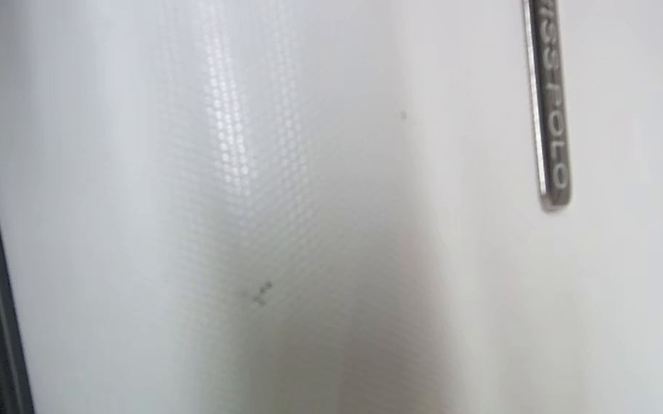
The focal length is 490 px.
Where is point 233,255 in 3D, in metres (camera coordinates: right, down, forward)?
(-0.015, 0.007, 0.073)

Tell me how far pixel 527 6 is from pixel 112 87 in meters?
0.09

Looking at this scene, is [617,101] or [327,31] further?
[617,101]

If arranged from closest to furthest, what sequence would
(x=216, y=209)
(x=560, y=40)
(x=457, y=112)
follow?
(x=216, y=209), (x=457, y=112), (x=560, y=40)

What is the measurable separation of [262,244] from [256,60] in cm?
2.5

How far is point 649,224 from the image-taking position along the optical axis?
5.69 inches

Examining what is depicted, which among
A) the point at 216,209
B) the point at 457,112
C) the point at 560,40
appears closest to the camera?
the point at 216,209

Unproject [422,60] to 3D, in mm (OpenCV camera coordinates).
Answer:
(16, -23, 92)

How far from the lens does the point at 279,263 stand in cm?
7.5

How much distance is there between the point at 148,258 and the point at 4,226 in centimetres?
4.4

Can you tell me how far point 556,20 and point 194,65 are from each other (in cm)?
9.2

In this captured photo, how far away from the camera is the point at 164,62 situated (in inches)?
2.93

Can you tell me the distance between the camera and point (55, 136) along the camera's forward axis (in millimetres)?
80

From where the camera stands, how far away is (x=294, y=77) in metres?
0.08

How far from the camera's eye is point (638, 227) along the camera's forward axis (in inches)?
5.51

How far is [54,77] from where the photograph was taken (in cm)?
8.0

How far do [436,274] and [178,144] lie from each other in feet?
0.16

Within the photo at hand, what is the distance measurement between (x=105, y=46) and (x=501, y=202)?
75 millimetres

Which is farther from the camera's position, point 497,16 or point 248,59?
point 497,16

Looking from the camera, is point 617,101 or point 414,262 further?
point 617,101

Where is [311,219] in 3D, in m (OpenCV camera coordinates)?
(-0.003, 0.002, 0.078)

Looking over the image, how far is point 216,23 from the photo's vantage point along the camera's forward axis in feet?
0.25

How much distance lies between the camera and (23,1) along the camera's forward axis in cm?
8.4
